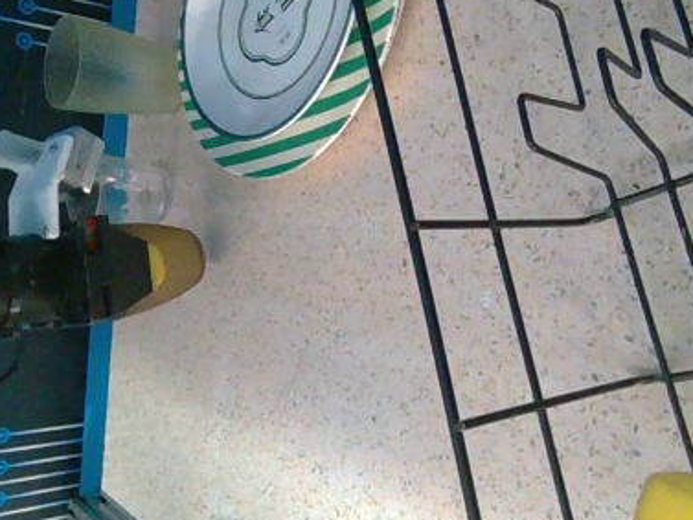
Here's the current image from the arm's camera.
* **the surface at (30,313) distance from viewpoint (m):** 0.417
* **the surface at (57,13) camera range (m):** 0.745
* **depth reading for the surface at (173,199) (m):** 0.666
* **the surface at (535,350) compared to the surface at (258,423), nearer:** surface at (535,350)
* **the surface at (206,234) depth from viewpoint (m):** 0.623
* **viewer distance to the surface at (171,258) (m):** 0.538
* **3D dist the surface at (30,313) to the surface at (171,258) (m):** 0.139
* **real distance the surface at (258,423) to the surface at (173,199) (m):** 0.231
